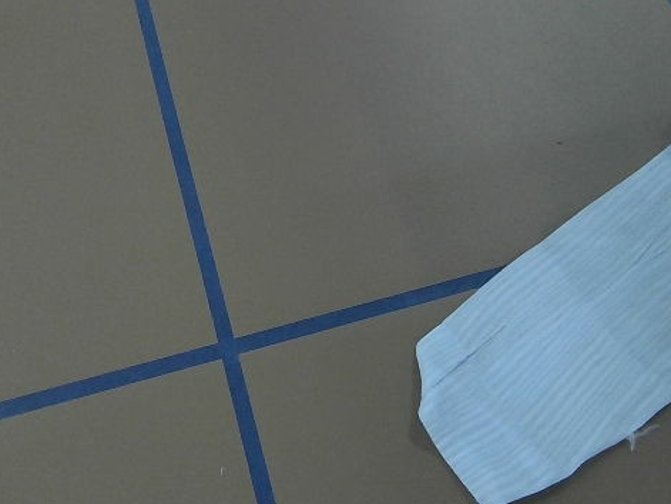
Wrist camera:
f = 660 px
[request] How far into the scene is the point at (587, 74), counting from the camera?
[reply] 492 millimetres
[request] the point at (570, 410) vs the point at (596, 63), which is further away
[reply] the point at (596, 63)
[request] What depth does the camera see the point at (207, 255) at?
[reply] 419 millimetres
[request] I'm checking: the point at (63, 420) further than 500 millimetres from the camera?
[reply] no
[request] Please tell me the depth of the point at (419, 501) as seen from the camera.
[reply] 379 millimetres
